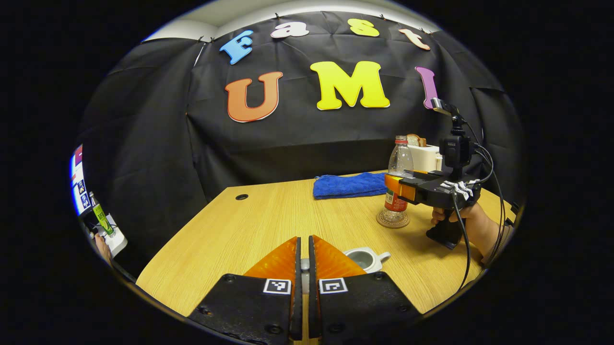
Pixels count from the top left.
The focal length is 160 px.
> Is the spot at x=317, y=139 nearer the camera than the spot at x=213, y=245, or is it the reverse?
The spot at x=213, y=245
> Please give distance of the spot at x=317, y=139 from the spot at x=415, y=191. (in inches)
19.8 inches
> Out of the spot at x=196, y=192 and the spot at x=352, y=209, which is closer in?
The spot at x=352, y=209
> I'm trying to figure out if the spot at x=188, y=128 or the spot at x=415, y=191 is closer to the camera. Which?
The spot at x=415, y=191
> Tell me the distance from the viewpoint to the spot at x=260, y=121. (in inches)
25.3 inches
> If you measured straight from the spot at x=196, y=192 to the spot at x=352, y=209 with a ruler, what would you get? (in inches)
30.4 inches
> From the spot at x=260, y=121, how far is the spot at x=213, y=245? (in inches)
23.3 inches
